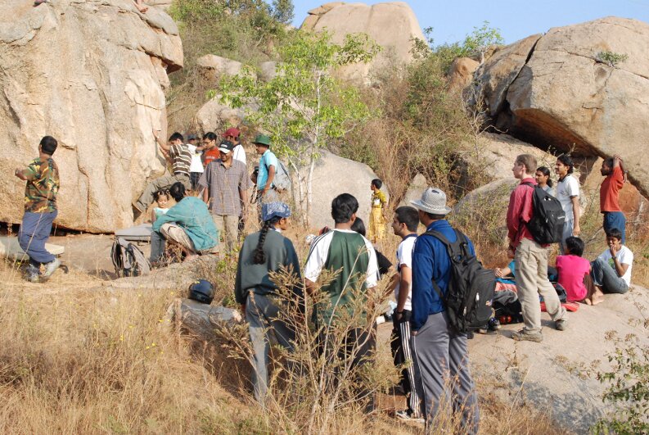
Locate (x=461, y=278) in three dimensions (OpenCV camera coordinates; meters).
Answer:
(0.90, 0.40, 4.04)

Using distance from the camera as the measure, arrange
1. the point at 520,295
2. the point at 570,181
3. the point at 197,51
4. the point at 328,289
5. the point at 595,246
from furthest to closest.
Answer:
the point at 197,51
the point at 595,246
the point at 570,181
the point at 520,295
the point at 328,289

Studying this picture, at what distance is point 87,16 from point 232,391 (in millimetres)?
6947

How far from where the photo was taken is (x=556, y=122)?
37.9 ft

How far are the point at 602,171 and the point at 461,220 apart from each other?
238cm

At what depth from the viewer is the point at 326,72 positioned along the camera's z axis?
11352 mm

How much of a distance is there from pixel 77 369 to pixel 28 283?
98.8 inches

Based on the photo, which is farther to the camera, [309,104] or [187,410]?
[309,104]

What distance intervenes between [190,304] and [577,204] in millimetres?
4585

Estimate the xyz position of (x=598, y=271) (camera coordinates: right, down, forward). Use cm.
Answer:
(310, 61, 696)

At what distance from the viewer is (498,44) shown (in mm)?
15172

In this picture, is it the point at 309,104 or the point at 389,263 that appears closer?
the point at 389,263

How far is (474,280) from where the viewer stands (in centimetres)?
405

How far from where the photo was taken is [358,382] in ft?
13.8

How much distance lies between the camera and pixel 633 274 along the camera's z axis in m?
9.02

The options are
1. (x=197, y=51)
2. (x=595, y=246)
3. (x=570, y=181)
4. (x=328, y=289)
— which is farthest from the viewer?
(x=197, y=51)

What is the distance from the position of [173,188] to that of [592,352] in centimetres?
505

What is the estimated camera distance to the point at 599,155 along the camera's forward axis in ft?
37.8

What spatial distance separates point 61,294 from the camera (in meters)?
6.09

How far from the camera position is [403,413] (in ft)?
15.5

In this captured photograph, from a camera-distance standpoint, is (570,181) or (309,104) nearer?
(570,181)

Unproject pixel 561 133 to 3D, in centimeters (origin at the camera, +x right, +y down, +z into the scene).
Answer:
(452, -161, 1178)

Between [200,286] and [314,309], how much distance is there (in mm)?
2004
